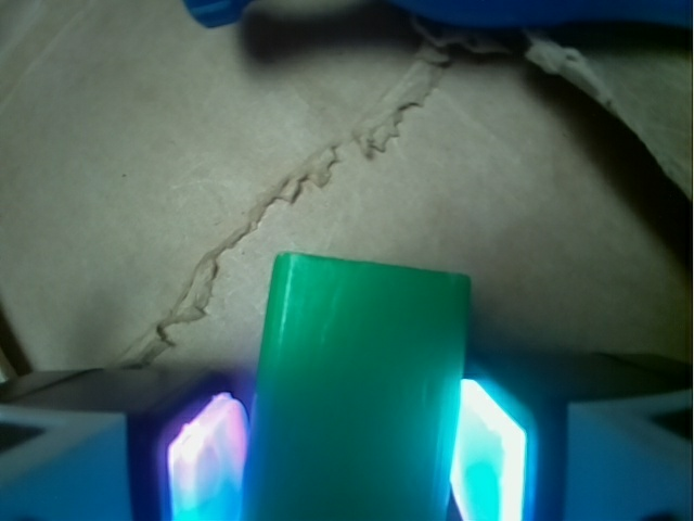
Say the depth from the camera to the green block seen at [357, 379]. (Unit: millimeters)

52 millimeters

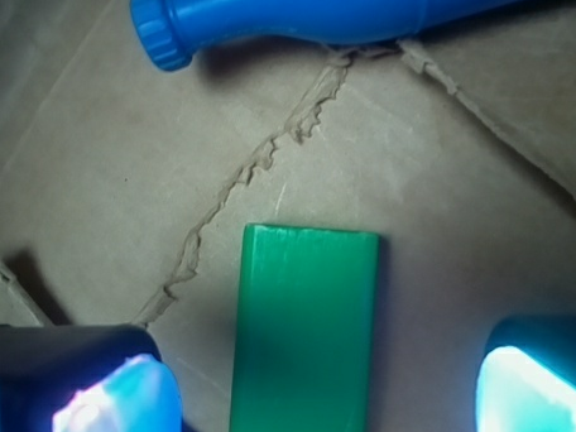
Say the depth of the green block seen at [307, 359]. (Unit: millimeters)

89 millimeters

